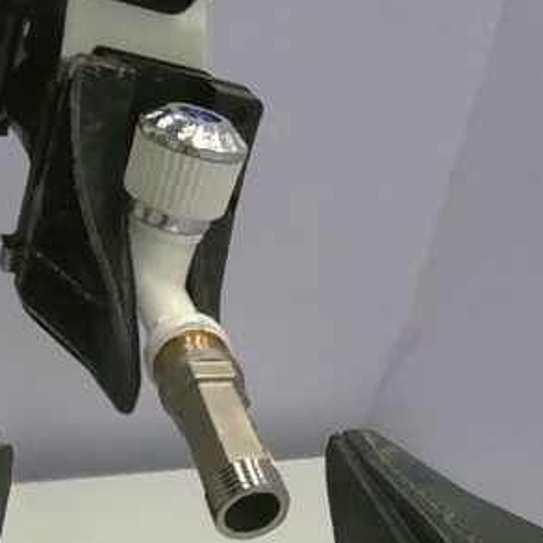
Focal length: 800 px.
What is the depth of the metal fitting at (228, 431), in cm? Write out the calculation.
Actual size ≈ 1.8 cm
Endpoints: (190, 448), (251, 422)
Size in the image = √((251 - 190)² + (448 - 422)²) = 66 px
Distance from the camera = focal length × actual size / size in the image = 800 × 1.8 / 66 = 21.8 cm
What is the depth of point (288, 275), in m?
0.960
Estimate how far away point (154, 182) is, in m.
0.259
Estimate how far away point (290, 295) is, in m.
0.975
